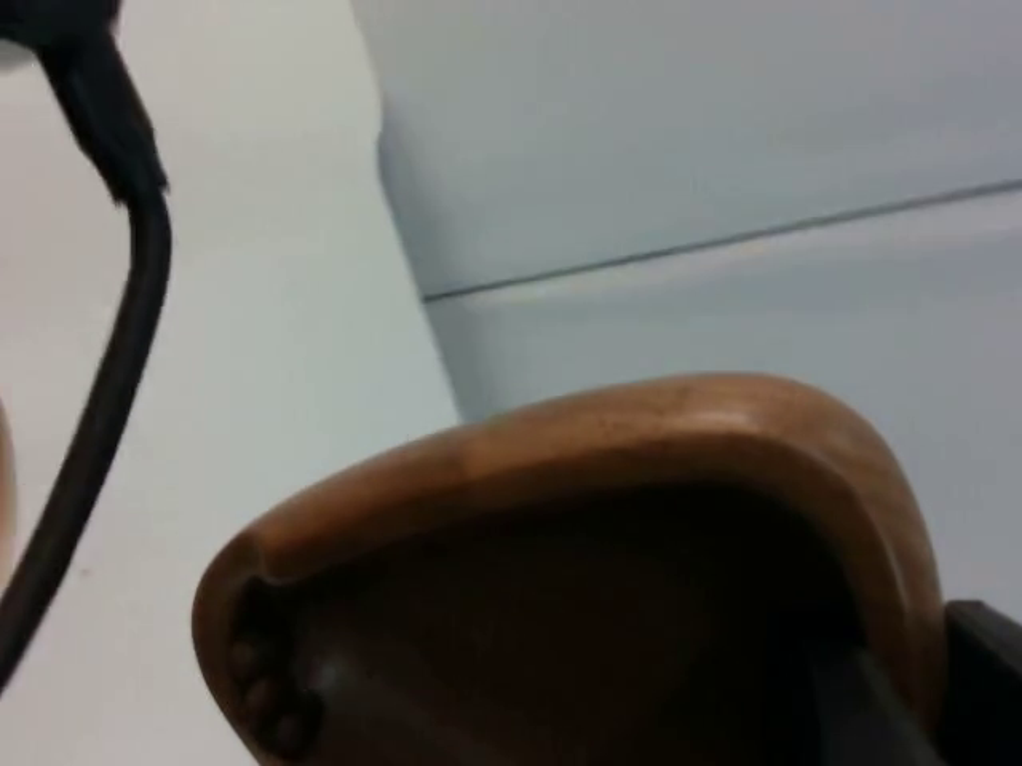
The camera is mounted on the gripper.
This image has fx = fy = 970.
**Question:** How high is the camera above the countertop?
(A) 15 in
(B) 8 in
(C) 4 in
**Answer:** A

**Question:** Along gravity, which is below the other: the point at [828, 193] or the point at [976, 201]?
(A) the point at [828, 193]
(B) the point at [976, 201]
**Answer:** A

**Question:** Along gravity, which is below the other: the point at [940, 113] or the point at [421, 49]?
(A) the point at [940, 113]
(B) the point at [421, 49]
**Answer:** B

